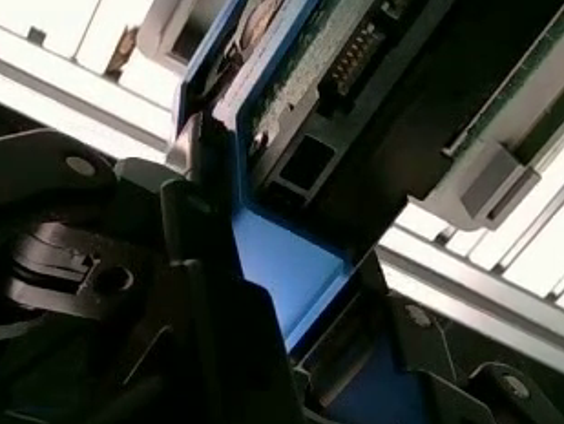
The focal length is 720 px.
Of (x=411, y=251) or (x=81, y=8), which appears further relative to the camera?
(x=411, y=251)

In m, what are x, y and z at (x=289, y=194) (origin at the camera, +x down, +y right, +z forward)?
(-0.003, 0.001, 0.133)

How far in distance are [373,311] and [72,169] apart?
2.31 inches

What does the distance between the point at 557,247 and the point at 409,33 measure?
1.074 feet

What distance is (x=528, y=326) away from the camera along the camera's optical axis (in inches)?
17.70

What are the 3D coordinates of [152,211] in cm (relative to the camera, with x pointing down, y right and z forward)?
(0.0, -2.1, 11.7)

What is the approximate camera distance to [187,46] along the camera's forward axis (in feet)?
1.031

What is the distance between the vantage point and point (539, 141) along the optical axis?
367mm

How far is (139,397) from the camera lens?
3.19 inches

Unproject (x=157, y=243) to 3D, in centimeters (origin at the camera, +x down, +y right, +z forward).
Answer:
(0.5, -2.0, 11.2)

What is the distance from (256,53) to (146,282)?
0.253 feet

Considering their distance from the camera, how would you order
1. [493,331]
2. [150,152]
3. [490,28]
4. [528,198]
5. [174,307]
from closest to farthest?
1. [174,307]
2. [490,28]
3. [150,152]
4. [528,198]
5. [493,331]

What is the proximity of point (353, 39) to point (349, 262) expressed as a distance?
0.127ft

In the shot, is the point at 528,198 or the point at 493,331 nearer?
the point at 528,198

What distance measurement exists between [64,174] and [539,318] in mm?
392

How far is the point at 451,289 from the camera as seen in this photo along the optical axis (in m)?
0.430

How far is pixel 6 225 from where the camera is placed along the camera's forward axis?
0.299 ft

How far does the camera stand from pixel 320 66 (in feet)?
0.433

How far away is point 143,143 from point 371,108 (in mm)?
258

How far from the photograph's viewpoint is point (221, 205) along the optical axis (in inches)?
4.79

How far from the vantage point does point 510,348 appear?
455mm

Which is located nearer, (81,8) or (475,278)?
(81,8)

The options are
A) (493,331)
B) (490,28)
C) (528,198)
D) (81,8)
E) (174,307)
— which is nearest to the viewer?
(174,307)
